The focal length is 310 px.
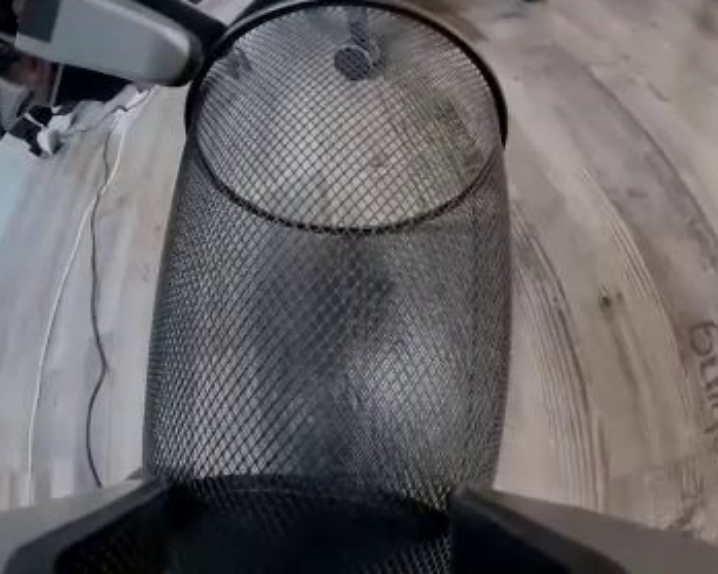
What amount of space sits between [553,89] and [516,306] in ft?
1.031

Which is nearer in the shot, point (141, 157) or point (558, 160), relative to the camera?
point (558, 160)

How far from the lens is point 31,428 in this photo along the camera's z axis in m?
0.396

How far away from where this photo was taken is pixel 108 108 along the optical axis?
1.017m

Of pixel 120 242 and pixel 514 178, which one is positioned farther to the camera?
pixel 120 242

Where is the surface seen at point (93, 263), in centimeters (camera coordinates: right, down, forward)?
(-55.2, -7.1, 52.3)

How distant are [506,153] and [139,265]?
22.11 inches

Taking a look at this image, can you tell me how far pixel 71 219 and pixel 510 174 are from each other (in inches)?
40.77

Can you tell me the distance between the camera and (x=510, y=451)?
0.719 ft

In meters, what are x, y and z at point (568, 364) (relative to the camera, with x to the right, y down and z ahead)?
(0.175, 0.058, 0.235)

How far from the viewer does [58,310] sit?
51.2 cm

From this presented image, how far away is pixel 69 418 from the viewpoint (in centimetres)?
37.1

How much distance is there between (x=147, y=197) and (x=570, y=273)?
69.4 centimetres

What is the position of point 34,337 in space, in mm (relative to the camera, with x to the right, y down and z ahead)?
(-795, 93, 517)

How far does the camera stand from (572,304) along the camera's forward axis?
25.4 cm

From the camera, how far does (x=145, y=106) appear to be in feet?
2.628

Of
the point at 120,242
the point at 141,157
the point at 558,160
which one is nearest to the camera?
the point at 558,160

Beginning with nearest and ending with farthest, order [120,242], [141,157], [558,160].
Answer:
[558,160], [120,242], [141,157]

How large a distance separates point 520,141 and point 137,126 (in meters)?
0.966

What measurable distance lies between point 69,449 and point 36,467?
16.5 cm

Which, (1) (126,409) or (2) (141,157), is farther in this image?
(2) (141,157)

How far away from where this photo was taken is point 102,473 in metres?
0.306

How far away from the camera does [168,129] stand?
0.647 m
